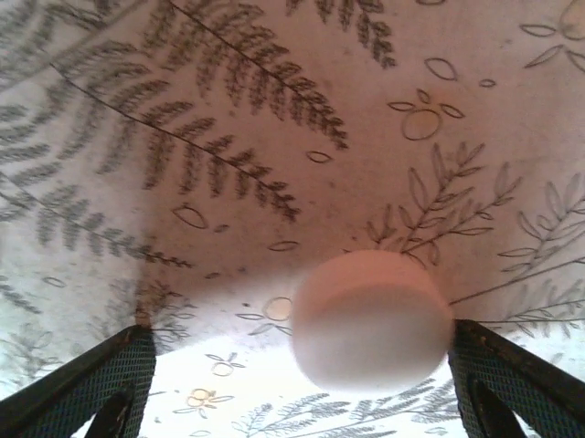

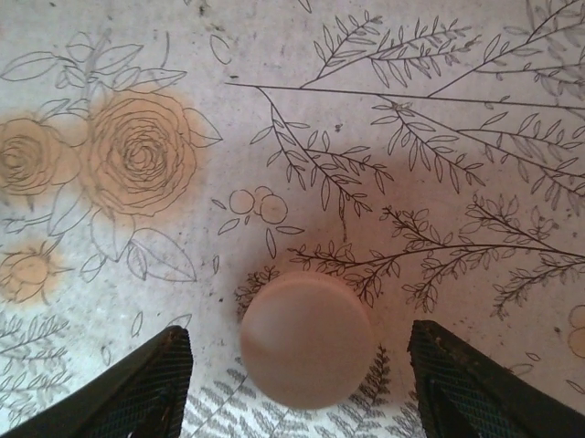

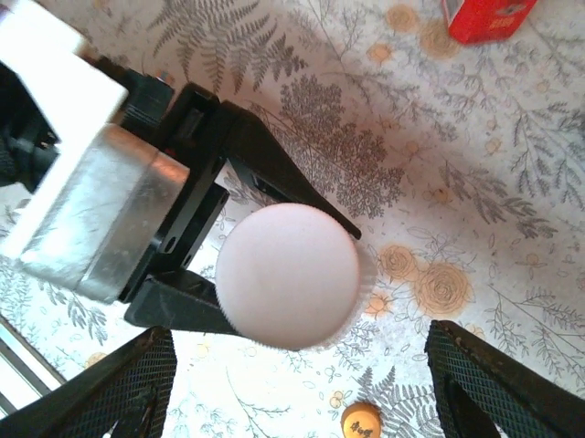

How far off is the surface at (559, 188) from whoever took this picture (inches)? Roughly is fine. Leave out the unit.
11
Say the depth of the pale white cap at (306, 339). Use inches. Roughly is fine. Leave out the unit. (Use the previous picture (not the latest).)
4
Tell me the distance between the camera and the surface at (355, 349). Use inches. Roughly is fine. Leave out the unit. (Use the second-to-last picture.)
4
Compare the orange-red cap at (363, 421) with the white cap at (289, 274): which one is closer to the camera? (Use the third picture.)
white cap
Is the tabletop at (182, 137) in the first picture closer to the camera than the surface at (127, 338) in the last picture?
Yes.
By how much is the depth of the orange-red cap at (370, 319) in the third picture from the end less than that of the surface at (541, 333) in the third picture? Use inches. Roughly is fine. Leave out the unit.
8
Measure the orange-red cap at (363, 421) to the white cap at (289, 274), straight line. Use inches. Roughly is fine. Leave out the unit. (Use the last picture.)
9
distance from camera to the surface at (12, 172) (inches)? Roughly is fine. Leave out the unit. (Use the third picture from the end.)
3
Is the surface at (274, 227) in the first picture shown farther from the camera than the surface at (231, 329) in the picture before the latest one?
No.
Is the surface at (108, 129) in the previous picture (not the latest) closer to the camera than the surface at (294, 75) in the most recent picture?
Yes.
